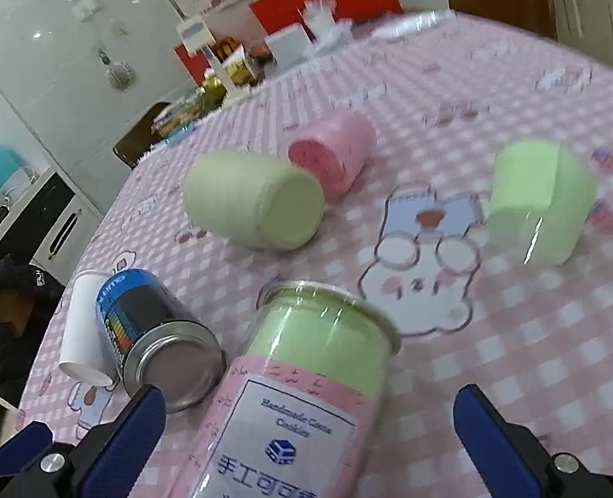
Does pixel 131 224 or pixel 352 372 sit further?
pixel 131 224

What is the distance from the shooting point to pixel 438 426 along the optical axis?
5.49 inches

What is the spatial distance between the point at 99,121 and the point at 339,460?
151.9 cm

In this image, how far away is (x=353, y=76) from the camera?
0.529 metres

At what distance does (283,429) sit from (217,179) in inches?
7.84

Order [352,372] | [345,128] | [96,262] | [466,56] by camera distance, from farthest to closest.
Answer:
[96,262], [466,56], [345,128], [352,372]

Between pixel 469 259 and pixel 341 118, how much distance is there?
16.5 cm

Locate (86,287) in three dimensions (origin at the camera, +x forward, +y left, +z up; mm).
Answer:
(272, 192, -29)

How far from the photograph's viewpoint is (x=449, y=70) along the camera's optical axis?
40.3cm

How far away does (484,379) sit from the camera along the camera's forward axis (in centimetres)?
14.5

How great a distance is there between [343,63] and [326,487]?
67.1cm

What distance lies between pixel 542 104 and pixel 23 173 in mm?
1752

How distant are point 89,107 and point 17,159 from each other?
44.9 cm

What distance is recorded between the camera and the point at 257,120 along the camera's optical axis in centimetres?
57.2

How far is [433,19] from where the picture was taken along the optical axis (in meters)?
0.598

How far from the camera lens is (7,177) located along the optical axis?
112.6 cm

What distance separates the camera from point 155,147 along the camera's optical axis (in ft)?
2.660

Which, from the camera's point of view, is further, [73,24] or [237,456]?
[73,24]

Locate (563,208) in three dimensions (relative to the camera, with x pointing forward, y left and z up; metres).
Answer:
(0.135, -0.117, 0.022)

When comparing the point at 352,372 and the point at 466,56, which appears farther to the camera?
the point at 466,56

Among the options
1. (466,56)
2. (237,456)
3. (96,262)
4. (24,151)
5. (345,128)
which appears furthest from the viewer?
(24,151)

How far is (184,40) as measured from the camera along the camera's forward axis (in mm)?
668

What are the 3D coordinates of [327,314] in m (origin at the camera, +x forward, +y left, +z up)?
(0.136, -0.008, -0.025)
